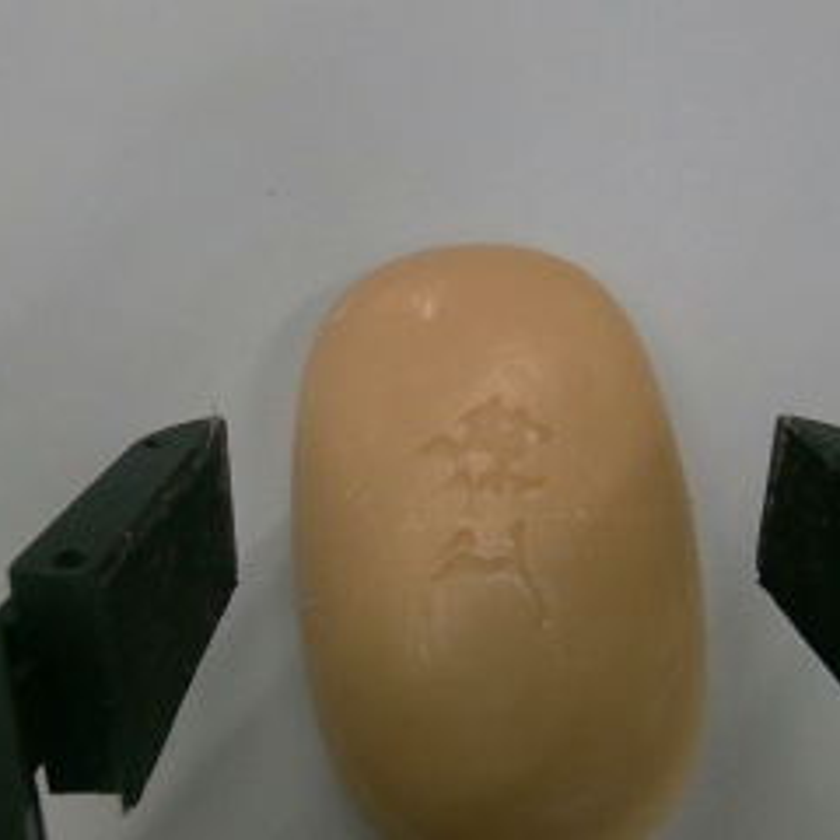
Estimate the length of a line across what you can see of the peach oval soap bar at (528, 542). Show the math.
Physical size ≈ 5.7 cm
Opposite edges: (300, 561), (691, 530)
Apparent size = √((691 − 300)² + (561 − 530)²) = 392 px
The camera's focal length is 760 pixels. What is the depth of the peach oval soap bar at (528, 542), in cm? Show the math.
Distance from the camera = focal length × physical size / apparent size = 760 × 5.7 / 392 = 11.1 cm
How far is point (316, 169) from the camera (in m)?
0.15
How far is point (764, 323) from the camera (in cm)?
14.0
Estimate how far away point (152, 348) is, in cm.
14.0
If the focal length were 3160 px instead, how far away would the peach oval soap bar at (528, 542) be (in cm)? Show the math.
Distance from the camera = focal length × physical size / apparent size = 3160 × 5.7 / 392 = 45.9 cm
